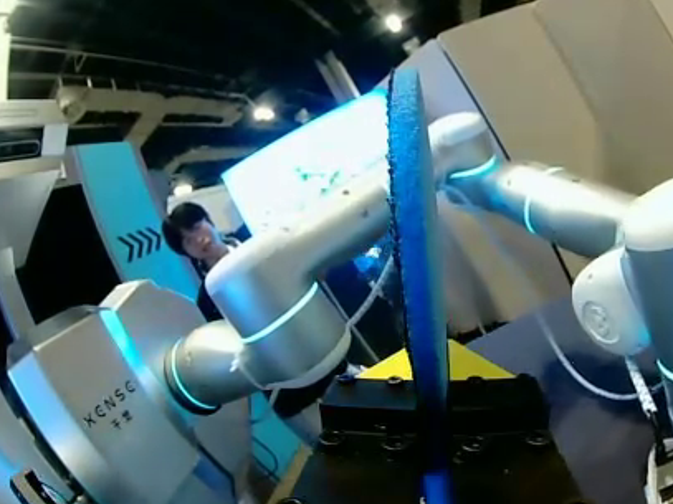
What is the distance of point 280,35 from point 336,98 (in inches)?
58.12

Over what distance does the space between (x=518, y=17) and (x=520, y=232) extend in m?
1.29

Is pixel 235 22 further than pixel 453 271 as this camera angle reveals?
Yes

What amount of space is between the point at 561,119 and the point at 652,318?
1.89 m

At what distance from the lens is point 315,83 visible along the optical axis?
5441 millimetres

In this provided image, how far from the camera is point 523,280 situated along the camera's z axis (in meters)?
1.87

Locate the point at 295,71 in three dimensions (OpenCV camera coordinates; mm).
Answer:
(-873, -3022, 5436)

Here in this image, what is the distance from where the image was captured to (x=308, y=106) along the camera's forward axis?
5.54m

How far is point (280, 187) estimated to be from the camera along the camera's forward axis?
6.097 feet

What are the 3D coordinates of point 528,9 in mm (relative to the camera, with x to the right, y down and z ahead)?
(1037, -1443, 1445)

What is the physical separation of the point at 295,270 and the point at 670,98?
234.3 centimetres

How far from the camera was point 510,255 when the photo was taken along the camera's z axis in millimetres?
1855

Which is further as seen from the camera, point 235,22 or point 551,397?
point 235,22

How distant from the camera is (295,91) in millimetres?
5512

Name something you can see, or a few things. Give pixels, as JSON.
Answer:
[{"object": "insole", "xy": [410, 223]}]

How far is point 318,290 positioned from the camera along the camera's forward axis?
42.1 centimetres

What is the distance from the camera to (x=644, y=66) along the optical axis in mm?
1228

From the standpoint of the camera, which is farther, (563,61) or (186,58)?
(186,58)
